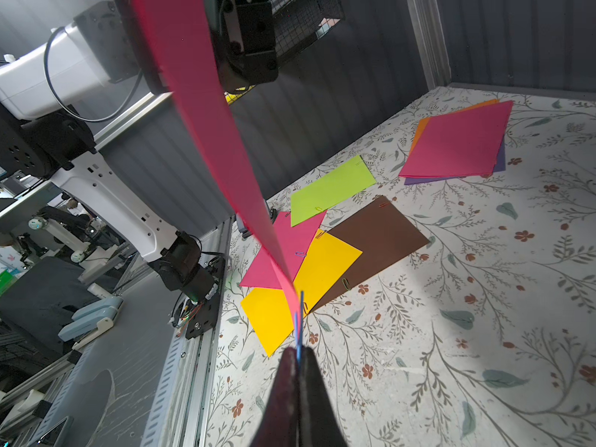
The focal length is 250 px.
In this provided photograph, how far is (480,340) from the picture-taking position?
0.809 ft

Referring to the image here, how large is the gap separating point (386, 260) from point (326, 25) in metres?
0.47

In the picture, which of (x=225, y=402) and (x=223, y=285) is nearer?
(x=225, y=402)

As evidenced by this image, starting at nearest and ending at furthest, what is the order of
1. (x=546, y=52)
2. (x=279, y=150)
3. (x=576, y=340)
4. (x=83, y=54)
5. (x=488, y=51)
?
1. (x=576, y=340)
2. (x=83, y=54)
3. (x=546, y=52)
4. (x=488, y=51)
5. (x=279, y=150)

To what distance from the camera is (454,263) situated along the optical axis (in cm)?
31.4

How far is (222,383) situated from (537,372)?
376mm

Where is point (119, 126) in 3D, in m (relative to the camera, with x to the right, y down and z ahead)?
(-0.477, -0.244, 0.673)

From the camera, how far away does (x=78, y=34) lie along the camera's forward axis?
263mm

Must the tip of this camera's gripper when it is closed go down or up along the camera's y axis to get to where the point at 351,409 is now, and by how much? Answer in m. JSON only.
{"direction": "down", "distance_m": 0.134}

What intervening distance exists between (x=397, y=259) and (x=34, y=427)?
2.841ft

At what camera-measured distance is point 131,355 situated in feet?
1.89

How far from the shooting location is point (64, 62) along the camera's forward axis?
0.29 m

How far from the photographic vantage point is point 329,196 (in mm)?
590

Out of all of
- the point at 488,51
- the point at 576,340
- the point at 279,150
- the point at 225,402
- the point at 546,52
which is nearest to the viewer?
the point at 576,340

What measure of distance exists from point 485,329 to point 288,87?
2.174 feet

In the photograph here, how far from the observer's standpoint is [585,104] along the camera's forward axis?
36.7 cm

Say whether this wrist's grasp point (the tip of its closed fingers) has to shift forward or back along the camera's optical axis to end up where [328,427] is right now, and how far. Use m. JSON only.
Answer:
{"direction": "back", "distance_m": 0.036}

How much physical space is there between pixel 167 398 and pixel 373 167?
573mm

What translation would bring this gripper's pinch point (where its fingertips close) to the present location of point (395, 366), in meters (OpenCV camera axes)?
(0.104, 0.095, 0.176)

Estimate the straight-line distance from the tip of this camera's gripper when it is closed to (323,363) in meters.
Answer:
0.25

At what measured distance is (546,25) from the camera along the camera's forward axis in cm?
43.0

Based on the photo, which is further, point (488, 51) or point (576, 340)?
point (488, 51)

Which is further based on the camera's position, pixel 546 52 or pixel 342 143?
pixel 342 143

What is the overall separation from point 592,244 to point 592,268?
29 mm

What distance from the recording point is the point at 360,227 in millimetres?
457

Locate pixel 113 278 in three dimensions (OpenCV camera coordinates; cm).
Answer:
(-81.4, 22.6, 112.2)

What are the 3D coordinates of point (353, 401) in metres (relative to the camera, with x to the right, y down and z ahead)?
(0.060, 0.178, 0.271)
